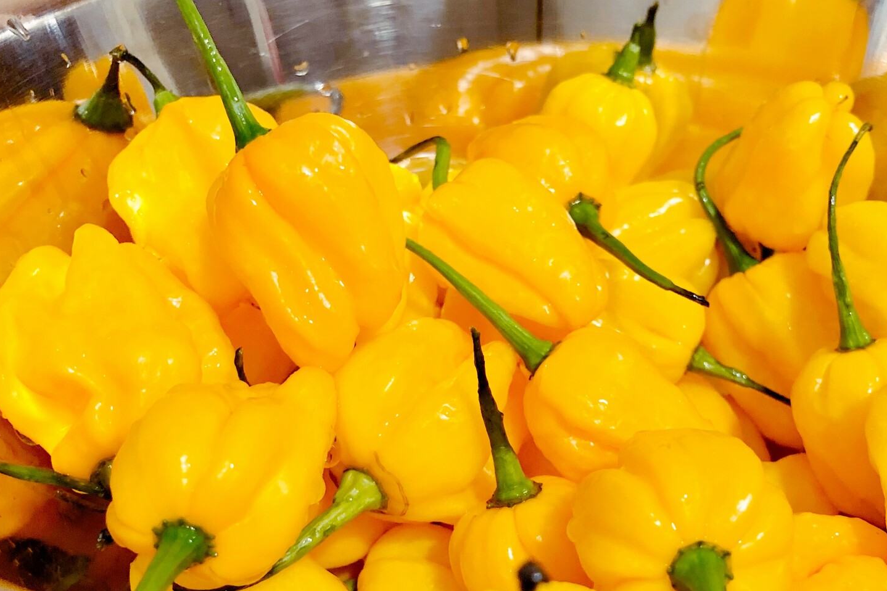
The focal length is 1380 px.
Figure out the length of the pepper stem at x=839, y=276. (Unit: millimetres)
45 mm
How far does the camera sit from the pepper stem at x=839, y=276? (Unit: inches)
11.3 in
